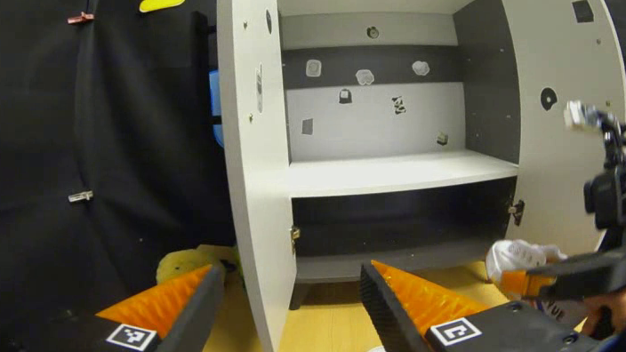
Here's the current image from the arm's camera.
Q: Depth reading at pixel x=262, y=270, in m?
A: 0.30 m
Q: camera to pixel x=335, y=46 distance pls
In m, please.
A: 0.67 m
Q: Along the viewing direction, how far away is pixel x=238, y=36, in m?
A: 0.22 m
